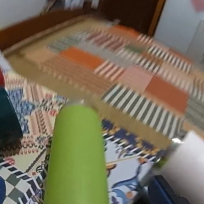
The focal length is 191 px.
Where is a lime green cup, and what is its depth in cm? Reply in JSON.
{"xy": [75, 182], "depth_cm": 15.9}
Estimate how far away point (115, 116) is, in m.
0.56
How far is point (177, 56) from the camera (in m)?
0.98
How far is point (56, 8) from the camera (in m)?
1.54
